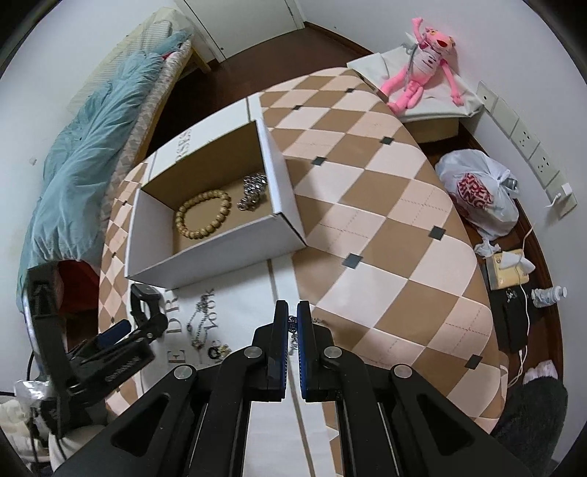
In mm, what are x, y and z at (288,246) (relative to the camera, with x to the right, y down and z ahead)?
(-3, -3, 202)

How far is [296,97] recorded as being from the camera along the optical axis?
295 millimetres

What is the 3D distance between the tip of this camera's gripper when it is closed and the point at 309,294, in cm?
7.0

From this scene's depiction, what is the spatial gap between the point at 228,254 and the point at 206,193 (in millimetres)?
122

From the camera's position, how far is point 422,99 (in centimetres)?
51.1

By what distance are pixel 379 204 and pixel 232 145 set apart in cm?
16.3

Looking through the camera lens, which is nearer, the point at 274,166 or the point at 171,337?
the point at 274,166

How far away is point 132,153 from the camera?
0.544m

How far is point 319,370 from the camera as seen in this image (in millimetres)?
69

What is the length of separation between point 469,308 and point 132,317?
408mm

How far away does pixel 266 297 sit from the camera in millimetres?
211

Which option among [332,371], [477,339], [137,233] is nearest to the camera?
[332,371]

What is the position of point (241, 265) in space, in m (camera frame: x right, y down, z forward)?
(-0.050, 0.015, 0.222)

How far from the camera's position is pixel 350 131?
0.786 feet

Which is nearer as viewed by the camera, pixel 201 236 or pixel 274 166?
pixel 274 166

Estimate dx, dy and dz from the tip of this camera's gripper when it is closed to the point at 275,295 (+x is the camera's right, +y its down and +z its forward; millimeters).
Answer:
(-16, 6, 78)

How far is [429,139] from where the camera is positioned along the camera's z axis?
0.573 m

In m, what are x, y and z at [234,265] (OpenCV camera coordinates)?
(-0.056, 0.015, 0.217)

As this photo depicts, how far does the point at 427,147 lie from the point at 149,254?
2.772 ft

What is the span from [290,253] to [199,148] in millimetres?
149

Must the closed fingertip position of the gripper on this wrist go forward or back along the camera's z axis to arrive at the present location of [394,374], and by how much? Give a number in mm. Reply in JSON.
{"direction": "back", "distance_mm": 70}

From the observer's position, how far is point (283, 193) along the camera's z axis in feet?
0.574

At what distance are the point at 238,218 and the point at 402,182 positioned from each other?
7.07 inches

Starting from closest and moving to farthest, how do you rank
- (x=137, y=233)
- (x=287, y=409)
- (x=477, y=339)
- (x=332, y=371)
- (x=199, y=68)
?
(x=332, y=371)
(x=477, y=339)
(x=287, y=409)
(x=137, y=233)
(x=199, y=68)

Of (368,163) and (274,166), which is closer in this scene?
(274,166)

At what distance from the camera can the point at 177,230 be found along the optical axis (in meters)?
0.278

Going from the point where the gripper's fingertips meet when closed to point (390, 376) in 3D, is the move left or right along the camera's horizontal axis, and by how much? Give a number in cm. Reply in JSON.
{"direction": "right", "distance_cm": 3.1}
